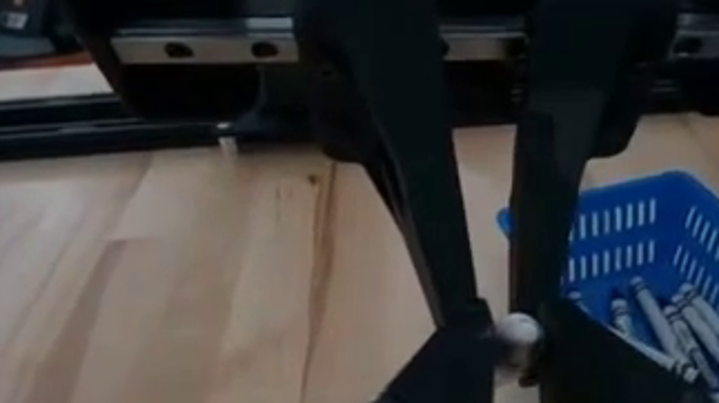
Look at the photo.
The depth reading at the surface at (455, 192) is 5.5 inches.
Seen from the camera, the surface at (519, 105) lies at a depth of 5.8 inches.
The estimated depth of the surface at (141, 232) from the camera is 19.4 inches.
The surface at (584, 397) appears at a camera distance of 2.9 inches.
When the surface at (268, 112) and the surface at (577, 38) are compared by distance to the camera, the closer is the surface at (577, 38).
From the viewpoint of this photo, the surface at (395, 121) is 5.6 inches away.
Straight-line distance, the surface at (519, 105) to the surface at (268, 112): 17.0 inches.
